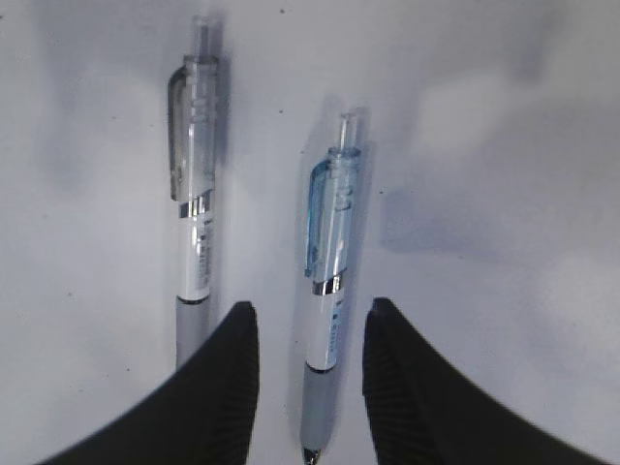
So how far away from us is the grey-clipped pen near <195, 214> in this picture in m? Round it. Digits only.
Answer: 0.16
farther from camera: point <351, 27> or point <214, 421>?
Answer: point <351, 27>
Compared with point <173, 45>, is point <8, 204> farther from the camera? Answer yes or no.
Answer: Yes.
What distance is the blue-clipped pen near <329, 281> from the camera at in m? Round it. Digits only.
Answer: 0.17
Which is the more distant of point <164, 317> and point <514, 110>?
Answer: point <164, 317>
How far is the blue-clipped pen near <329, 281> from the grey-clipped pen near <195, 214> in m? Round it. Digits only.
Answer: 0.05
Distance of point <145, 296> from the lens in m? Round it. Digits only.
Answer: 0.18
